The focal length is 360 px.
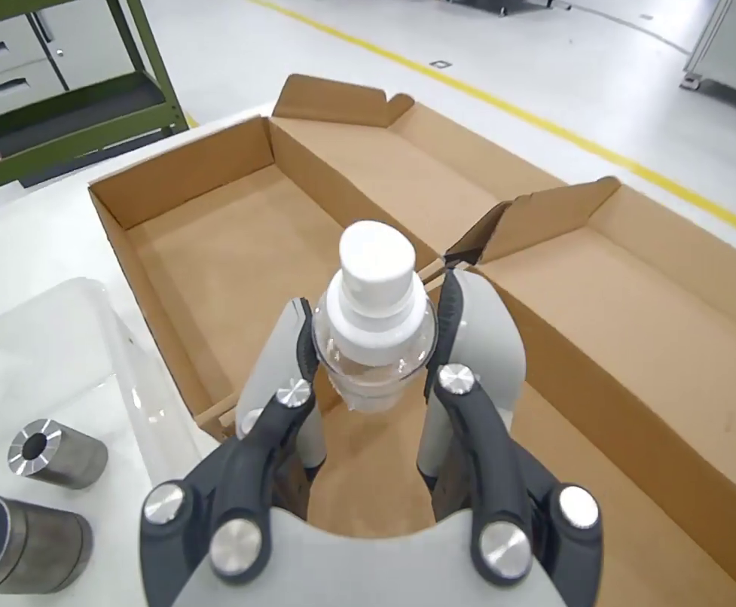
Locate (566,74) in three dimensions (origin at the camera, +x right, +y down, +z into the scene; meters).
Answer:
(1.157, -1.350, 1.992)

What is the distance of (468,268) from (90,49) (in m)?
1.84

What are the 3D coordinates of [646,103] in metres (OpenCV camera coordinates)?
(1.492, -1.079, 1.772)

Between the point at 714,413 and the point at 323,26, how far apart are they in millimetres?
3226

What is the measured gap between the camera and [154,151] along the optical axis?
528 millimetres

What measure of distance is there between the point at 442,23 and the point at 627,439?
10.555 feet

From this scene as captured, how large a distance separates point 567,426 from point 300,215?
1.128ft

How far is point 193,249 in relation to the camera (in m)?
0.40

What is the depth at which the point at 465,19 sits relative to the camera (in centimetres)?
262.4

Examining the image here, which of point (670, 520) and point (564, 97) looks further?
point (564, 97)

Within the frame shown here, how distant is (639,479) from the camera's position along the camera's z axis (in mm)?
232

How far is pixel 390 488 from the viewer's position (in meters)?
0.25

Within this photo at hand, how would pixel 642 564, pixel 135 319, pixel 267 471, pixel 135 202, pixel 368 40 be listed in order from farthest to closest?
pixel 368 40, pixel 135 202, pixel 135 319, pixel 642 564, pixel 267 471

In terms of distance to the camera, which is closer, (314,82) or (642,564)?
(642,564)

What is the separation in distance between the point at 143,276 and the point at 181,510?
34.8 centimetres

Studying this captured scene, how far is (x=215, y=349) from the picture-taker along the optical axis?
32.5 centimetres

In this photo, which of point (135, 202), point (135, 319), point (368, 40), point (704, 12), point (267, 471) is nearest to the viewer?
point (267, 471)

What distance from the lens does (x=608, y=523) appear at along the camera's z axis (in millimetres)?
226

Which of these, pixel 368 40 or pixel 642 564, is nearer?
pixel 642 564

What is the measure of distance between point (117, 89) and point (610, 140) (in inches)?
76.83

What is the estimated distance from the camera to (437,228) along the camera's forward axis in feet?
1.05

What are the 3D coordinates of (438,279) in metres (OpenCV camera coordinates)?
(0.051, -0.018, 0.271)

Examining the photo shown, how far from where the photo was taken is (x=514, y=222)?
277mm
